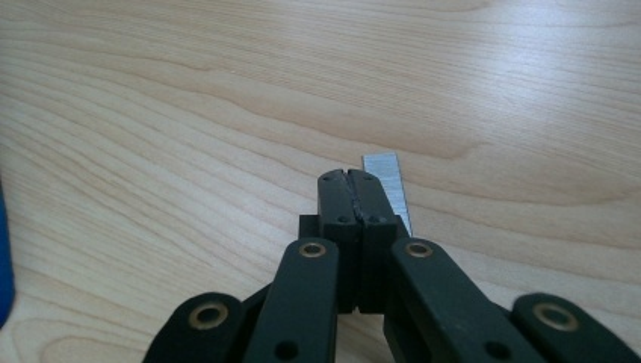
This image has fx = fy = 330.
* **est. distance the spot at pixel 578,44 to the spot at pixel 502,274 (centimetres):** 12
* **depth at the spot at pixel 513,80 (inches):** 6
